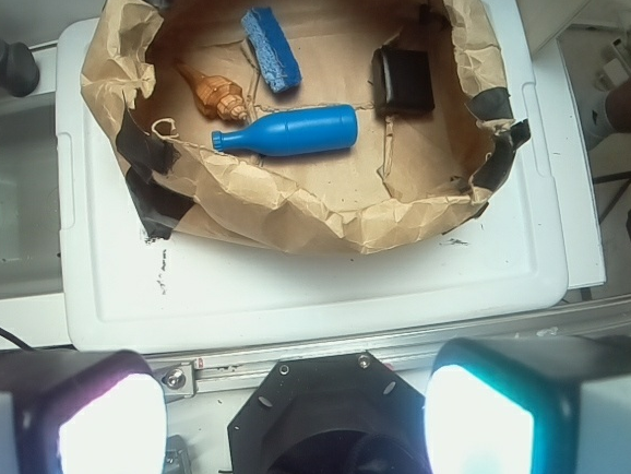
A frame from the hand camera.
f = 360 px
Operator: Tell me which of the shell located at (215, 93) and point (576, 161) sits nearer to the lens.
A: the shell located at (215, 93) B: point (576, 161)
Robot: A
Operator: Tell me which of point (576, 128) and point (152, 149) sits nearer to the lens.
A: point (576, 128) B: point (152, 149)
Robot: B
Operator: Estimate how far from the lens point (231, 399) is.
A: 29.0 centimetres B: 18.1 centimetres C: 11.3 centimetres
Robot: A
